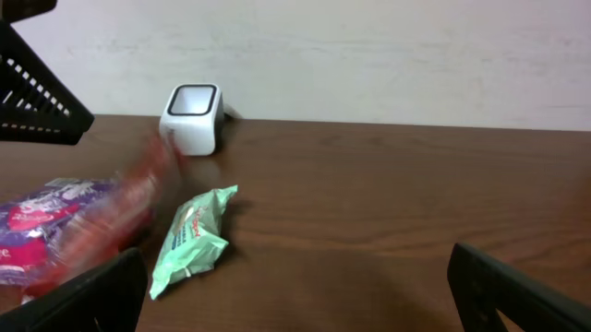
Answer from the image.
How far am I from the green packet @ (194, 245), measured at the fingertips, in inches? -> 7.6
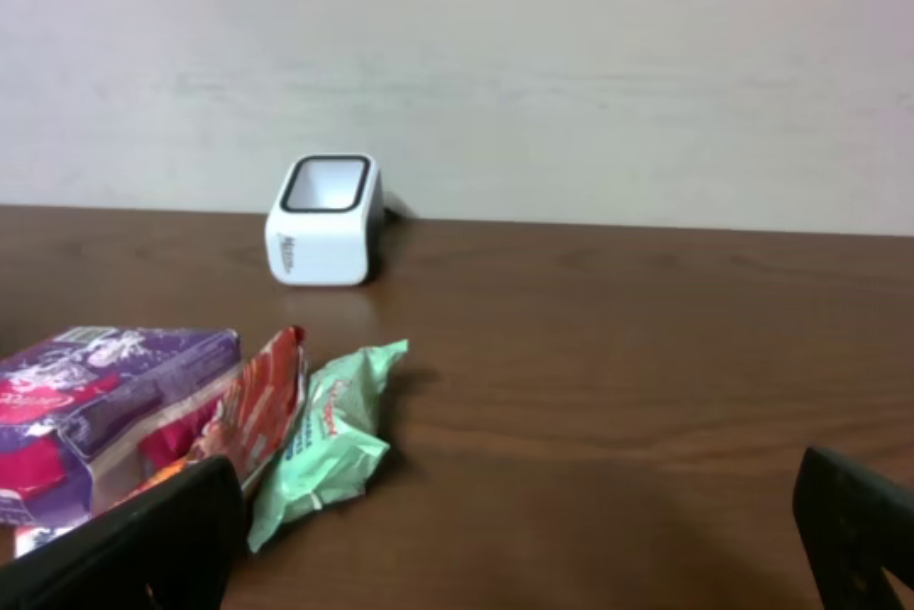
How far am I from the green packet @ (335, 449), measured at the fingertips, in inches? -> 7.6
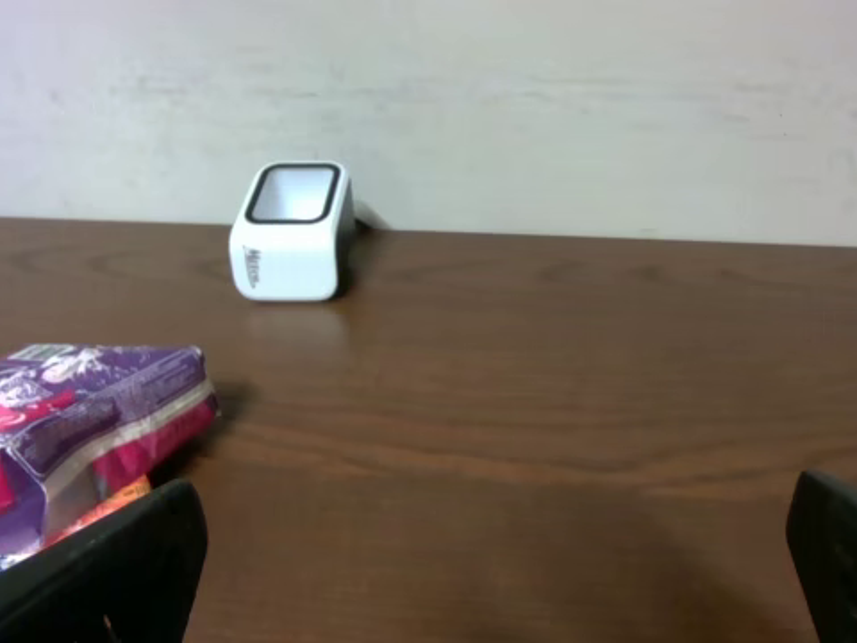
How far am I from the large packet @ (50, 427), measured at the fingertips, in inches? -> 9.7
